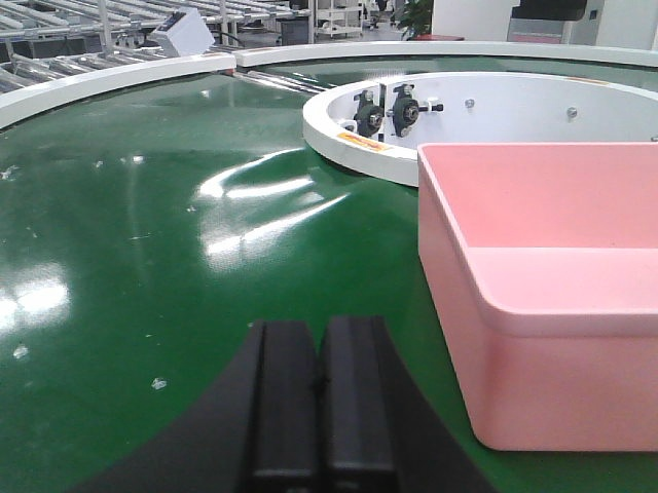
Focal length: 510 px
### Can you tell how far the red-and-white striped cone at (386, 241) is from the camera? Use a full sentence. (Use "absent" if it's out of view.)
absent

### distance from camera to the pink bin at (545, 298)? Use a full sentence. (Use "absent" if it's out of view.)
The camera sees the pink bin at (545, 298) at a depth of 0.399 m.

